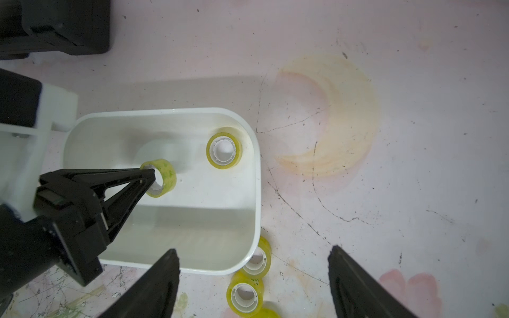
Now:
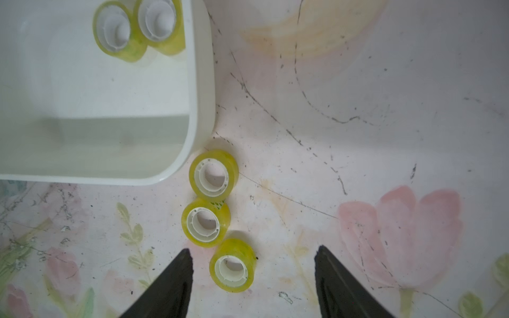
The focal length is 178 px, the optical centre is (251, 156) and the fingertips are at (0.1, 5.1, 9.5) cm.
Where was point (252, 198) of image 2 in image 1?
[281, 274]
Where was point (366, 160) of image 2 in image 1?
[366, 249]
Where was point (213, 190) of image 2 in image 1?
[253, 269]
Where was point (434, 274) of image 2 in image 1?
out of view
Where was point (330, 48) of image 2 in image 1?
[336, 172]
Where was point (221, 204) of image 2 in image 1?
[258, 280]
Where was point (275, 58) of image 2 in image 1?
[298, 175]
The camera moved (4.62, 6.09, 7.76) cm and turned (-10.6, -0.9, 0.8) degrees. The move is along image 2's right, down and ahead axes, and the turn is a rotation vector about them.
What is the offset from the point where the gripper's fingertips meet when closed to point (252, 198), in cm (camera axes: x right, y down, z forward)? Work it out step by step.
Match in image 1: (281, 274)
Lens distortion: small, but non-square pixels can throw off triangulation
Estimated depth ≈ 18.7 cm
Right of the camera ≈ 0.1 cm
Down from the camera ≈ 4.1 cm
Offset = (right, down, depth) − fingertips = (0.1, 4.1, 18.7) − (0.1, 5.1, 9.5) = (0.0, -1.0, 9.2) cm
Is that point where the fingertips would close? no
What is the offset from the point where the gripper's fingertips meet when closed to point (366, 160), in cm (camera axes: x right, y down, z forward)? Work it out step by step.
Match in image 1: (366, 249)
Lens distortion: small, but non-square pixels can throw off triangulation
Estimated depth ≈ 16.2 cm
Right of the camera = (x − centre x) × depth ÷ focal length = (366 − 251) × 16.2 ÷ 178 = 10.5 cm
Down from the camera = (y − centre y) × depth ÷ focal length = (160 − 156) × 16.2 ÷ 178 = 0.4 cm
Offset = (right, down, depth) − fingertips = (10.5, 0.4, 16.2) − (0.1, 5.1, 9.5) = (10.4, -4.7, 6.7) cm
Is that point where the fingertips would close? no
